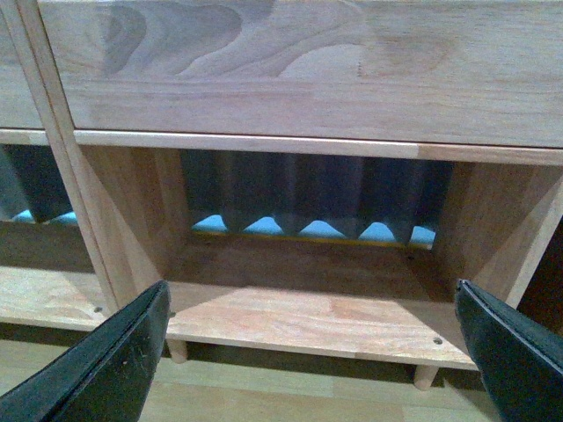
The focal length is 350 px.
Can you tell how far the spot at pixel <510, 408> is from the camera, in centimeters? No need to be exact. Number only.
8
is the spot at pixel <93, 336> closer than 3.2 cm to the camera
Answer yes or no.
No
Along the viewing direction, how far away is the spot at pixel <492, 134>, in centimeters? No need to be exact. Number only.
36
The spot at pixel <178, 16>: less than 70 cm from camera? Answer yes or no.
Yes
